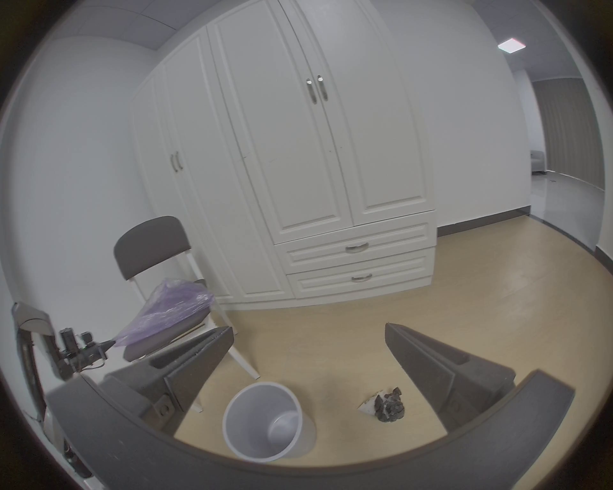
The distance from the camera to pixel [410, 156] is 22.0 inches.
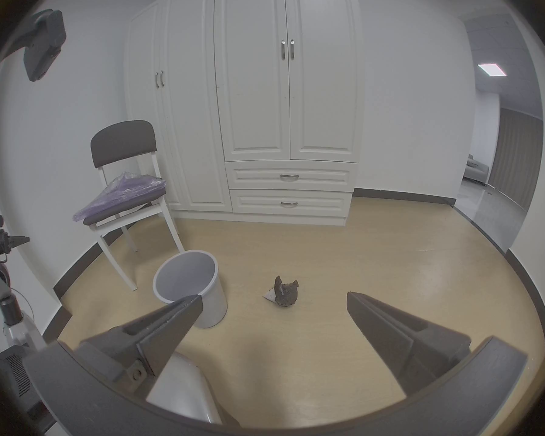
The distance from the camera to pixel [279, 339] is 18.7 inches.
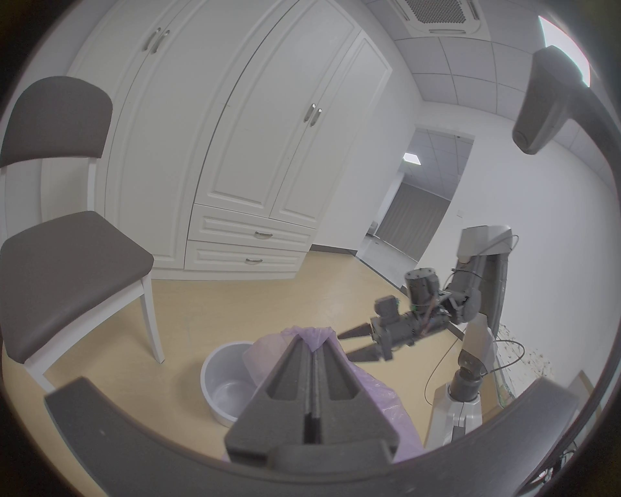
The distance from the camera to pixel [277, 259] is 43.6 inches.
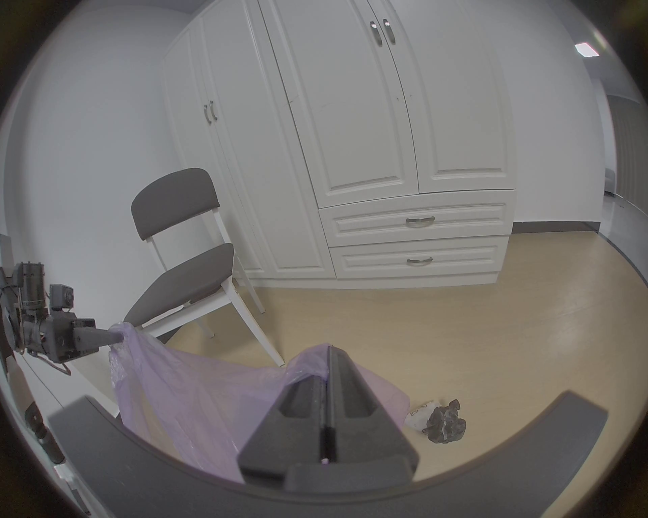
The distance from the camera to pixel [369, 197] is 24.6 inches.
